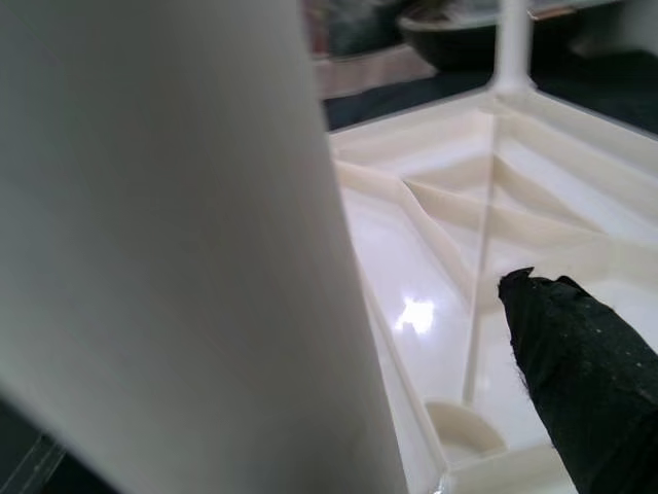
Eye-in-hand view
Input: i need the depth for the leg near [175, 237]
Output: 4.7 cm
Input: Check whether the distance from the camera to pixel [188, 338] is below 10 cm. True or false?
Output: true
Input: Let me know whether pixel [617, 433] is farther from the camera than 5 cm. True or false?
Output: true
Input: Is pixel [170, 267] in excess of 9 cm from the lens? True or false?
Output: false
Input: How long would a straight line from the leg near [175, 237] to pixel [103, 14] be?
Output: 2.3 cm
